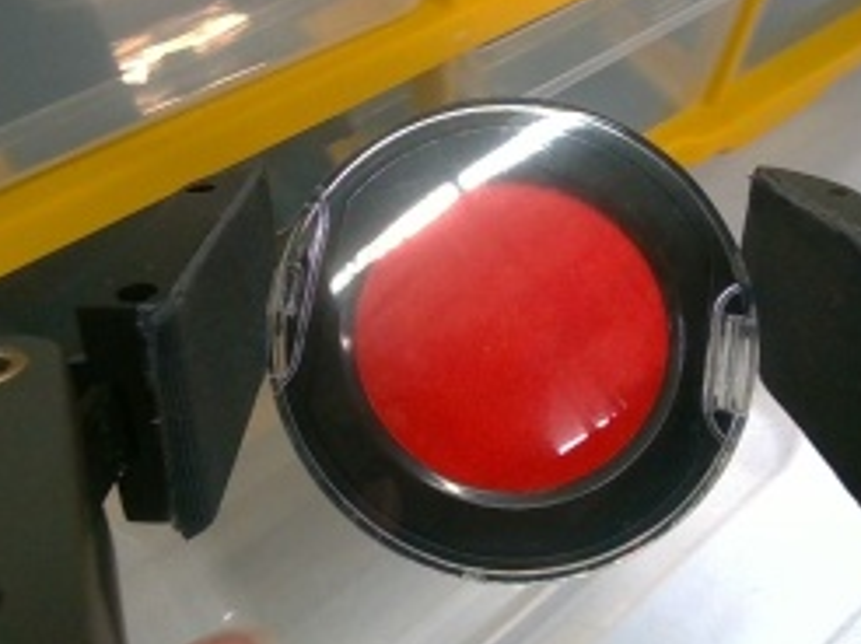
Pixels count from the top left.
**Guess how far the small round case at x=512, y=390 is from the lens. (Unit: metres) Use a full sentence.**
The depth of the small round case at x=512, y=390 is 0.087m.

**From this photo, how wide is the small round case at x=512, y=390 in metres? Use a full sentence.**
The small round case at x=512, y=390 is approximately 0.055m in width.

